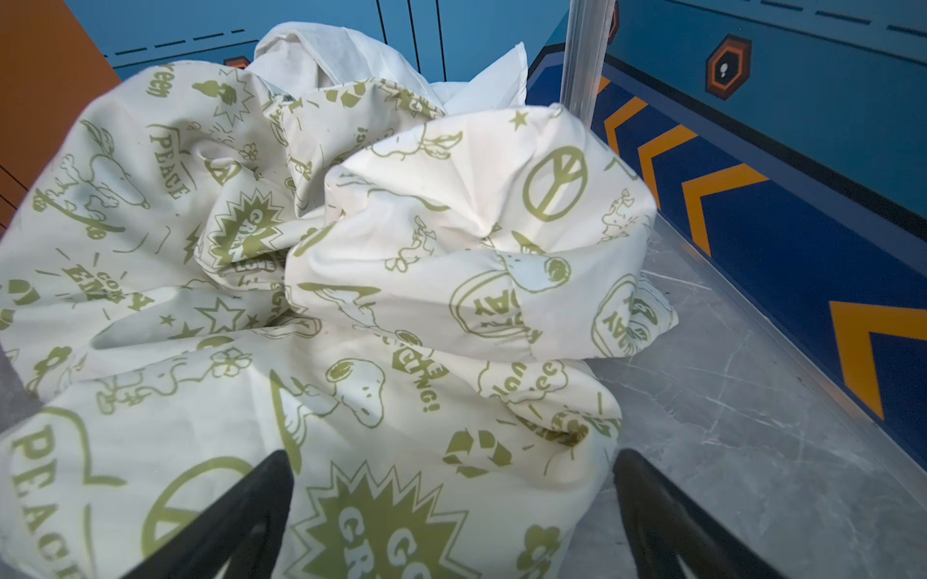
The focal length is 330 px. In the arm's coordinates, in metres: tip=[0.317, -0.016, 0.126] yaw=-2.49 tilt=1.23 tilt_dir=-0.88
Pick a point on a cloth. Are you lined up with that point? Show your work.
Cloth: pixel (336, 274)
Spot straight below the gripper: (459, 491)
Gap right in the picture ≈ -0.041 m
Gap up in the picture ≈ 0.057 m
Picture right, in the arm's axes = (cos(yaw), sin(yaw)) = (cos(-2.49), sin(-2.49)) = (-0.795, -0.606)
Picture up, in the arm's axes = (-sin(yaw), cos(yaw)) = (0.606, -0.795)
Move = gap right * picture right + gap up * picture up = -0.041 * (-0.795, -0.606) + 0.057 * (0.606, -0.795) = (0.067, -0.020) m
Goal = tip + move = (0.317, -0.016) + (0.067, -0.020) = (0.384, -0.036) m
Distance to move = sqrt(0.067^2 + (-0.020)^2) = 0.070 m
Lined up (within 0.02 m)? 0.070 >= 0.02, so no
